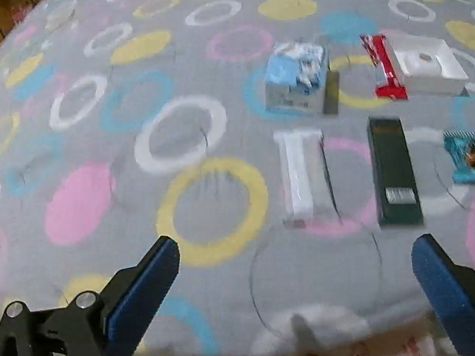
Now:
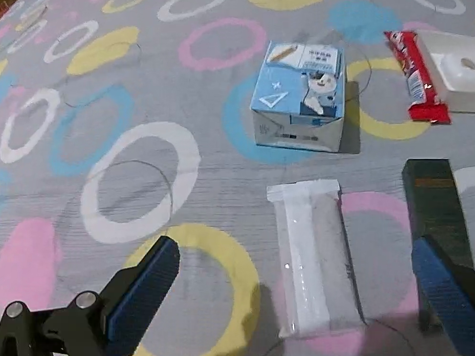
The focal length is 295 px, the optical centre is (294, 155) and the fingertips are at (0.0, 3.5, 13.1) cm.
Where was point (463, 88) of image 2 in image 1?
[419, 74]
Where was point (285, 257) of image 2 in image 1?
[285, 173]
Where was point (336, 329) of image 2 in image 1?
[318, 214]
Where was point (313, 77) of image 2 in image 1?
[304, 63]
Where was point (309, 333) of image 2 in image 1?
[300, 217]
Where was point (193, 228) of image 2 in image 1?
[222, 158]
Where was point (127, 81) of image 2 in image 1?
[166, 68]
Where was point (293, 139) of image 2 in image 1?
[291, 105]
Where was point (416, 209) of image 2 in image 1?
[373, 146]
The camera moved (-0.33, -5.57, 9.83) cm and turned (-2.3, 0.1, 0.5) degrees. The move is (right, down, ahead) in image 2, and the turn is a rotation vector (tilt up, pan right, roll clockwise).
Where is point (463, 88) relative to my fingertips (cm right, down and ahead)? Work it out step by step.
In image 1: (419, 74)
Lens distortion: too large to triangulate
Estimated depth ≈ 25.3 cm
Right of the camera ≈ 16.9 cm
Down from the camera ≈ -6.6 cm
Offset = (right, down, depth) - fingertips = (16.9, -6.6, 25.3) - (0.0, 3.5, 13.1) = (16.9, -10.1, 12.2) cm
If I closed now, would that point be between the fingertips? no
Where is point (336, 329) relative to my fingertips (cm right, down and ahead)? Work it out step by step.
In image 1: (318, 214)
Lens distortion: too large to triangulate
Estimated depth ≈ 14.1 cm
Right of the camera ≈ 2.3 cm
Down from the camera ≈ 9.6 cm
Offset = (right, down, depth) - fingertips = (2.3, 9.6, 14.1) - (0.0, 3.5, 13.1) = (2.3, 6.1, 1.0) cm
If I closed now, would that point be between the fingertips? no
